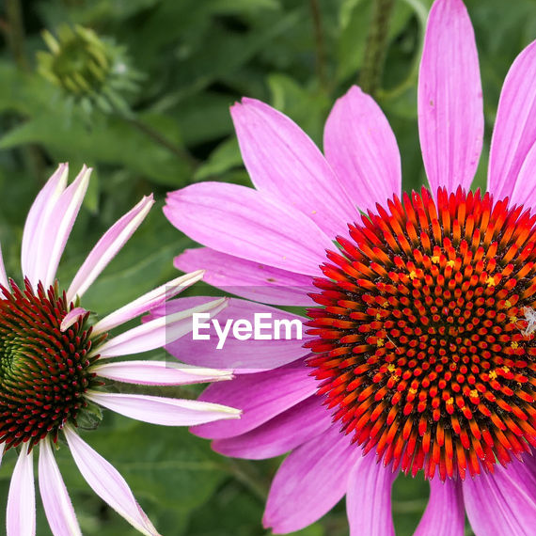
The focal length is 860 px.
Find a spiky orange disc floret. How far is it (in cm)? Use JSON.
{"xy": [449, 333], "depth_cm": 12.7}
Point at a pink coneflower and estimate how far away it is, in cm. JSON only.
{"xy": [473, 329], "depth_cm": 12.7}
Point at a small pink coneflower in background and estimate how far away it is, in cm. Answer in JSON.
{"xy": [24, 370], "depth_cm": 12.0}
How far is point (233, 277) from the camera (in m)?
0.127
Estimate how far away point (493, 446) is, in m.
0.131
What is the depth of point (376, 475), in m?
0.135
